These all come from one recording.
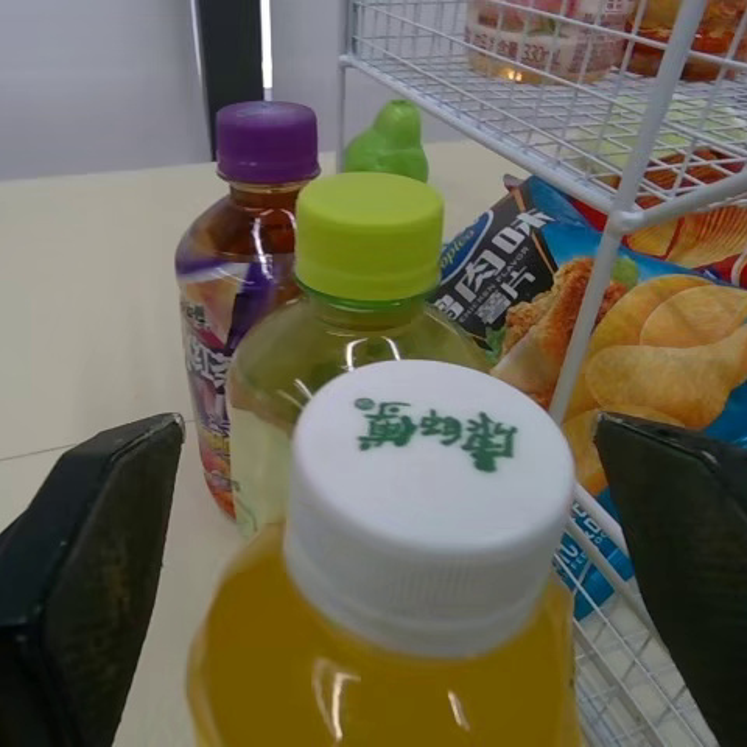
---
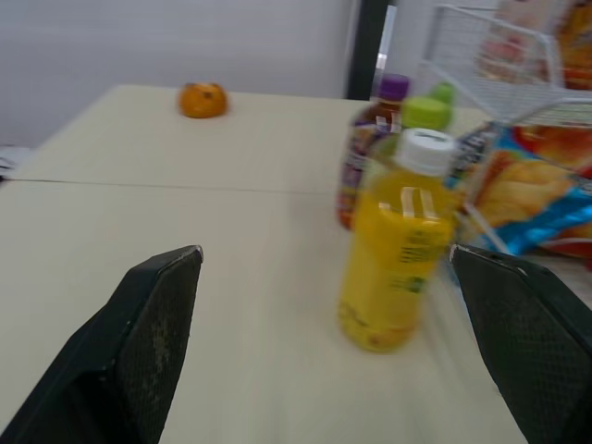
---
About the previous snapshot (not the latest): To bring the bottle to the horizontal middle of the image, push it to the right.
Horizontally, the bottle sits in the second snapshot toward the right.
